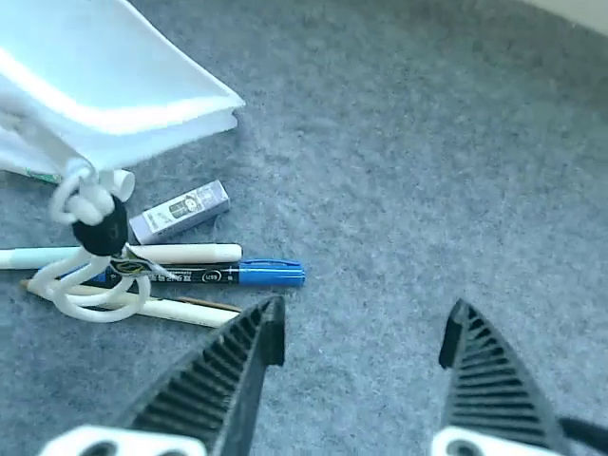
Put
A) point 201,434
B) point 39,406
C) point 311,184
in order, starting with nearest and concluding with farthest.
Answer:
1. point 201,434
2. point 39,406
3. point 311,184

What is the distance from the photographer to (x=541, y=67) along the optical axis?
360 mm

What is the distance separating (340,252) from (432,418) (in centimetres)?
11.2

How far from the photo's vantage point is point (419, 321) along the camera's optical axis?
0.269m

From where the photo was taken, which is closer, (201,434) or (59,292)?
(201,434)

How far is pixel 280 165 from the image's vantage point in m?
0.294

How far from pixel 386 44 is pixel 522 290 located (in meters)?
0.214

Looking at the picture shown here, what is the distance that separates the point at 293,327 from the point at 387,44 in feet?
0.776

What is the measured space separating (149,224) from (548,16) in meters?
0.384

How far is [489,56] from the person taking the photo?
35.7 centimetres

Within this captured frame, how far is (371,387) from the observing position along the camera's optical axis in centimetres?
25.1

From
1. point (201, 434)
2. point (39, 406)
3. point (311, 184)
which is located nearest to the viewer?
point (201, 434)

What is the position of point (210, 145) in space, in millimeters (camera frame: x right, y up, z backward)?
(-71, 56, -290)

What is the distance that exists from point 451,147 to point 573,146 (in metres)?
0.101

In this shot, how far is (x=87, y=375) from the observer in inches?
9.20

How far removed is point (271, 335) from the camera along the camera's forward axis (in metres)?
0.115

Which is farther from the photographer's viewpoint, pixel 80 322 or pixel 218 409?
pixel 80 322

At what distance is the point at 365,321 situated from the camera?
26.5 centimetres

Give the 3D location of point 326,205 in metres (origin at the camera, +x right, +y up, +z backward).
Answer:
(0.007, 0.015, -0.289)

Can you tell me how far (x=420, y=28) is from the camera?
35.8 cm

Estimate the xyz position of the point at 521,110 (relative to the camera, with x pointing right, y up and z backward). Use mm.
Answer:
(162, 93, -340)

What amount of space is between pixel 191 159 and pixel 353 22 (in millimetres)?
179

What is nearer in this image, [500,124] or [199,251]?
[199,251]
